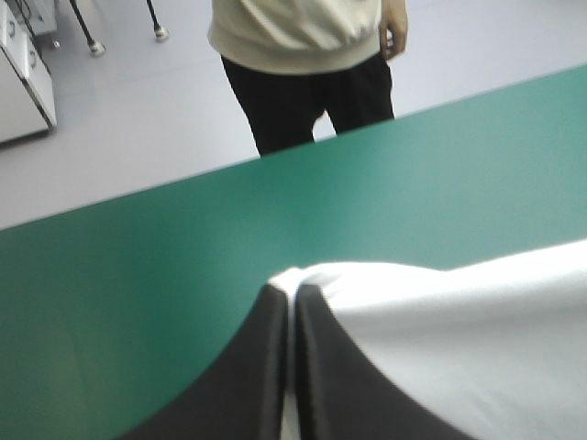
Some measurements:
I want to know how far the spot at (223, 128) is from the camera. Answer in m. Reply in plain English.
It's about 2.12 metres away.
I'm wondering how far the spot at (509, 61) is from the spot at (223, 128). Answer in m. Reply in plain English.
Close to 1.33 metres.
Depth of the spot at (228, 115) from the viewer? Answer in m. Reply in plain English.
The spot at (228, 115) sits about 2.18 metres away.
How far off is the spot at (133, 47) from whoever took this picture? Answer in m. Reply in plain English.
About 2.70 metres.
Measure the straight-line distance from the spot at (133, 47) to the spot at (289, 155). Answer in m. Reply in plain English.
Around 2.32 metres.
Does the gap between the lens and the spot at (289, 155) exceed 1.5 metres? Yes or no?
No
